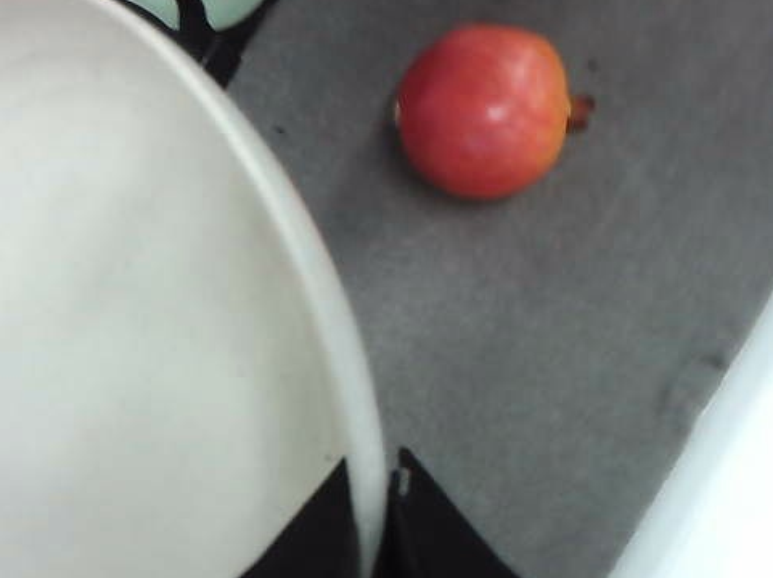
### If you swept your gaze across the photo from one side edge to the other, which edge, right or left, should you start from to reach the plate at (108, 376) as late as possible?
Right

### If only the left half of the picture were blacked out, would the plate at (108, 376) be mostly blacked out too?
Yes

